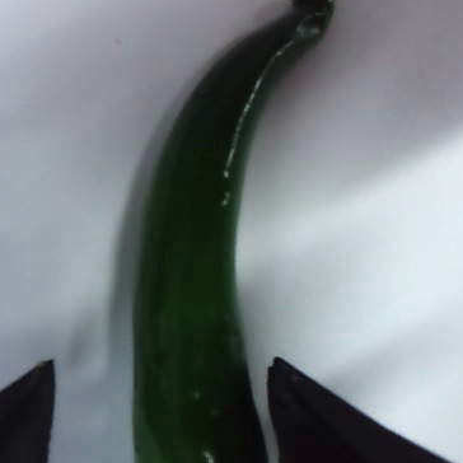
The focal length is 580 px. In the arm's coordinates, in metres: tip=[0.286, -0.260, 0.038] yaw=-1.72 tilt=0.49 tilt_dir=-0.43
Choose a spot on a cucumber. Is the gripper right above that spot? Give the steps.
Cucumber: pixel (191, 326)
Where the gripper would land: (161, 379)
Gap right in the picture ≈ 0.005 m
Gap up in the picture ≈ 0.012 m
Picture right, in the arm's axes = (cos(yaw), sin(yaw)) = (cos(-1.72), sin(-1.72)) = (-0.149, -0.989)
Picture up, in the arm's axes = (-sin(yaw), cos(yaw)) = (0.989, -0.149)
Move = gap right · picture right + gap up · picture up = 0.005 · (-0.149, -0.989) + 0.012 · (0.989, -0.149) = (0.011, -0.007) m
New position = tip + move = (0.286, -0.260) + (0.011, -0.007) = (0.297, -0.267) m
Length of the move = √(0.011² + (-0.007)²) = 0.013 m
Lined up (within 0.02 m)? 0.013 < 0.02, so yes
